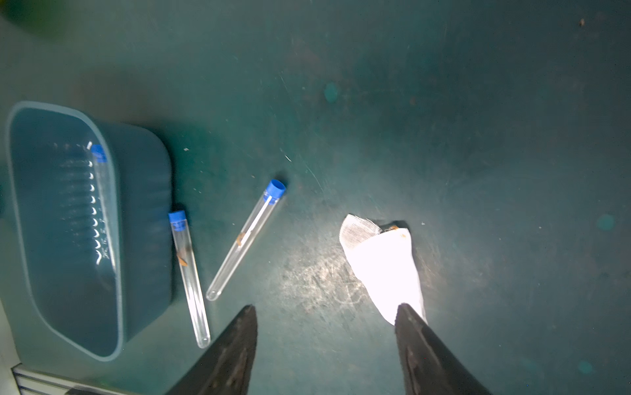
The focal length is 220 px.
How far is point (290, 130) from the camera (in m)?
0.208
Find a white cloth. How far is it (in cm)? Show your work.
Location: (378, 252)
Edge pixels: (372, 222), (392, 324)
Apparent size = sqrt((392 - 372)**2 + (324 - 222)**2) = 104 px
Actual size ~ 8.6 cm
Distance = focal length * actual size / apparent size = 220 * 8.6 / 104 = 18.2 cm
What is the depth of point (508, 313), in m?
0.170
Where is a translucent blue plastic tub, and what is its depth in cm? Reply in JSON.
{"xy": [90, 170], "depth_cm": 29.0}
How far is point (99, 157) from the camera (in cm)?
28.3
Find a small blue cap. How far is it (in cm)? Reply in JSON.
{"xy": [274, 190], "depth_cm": 20.8}
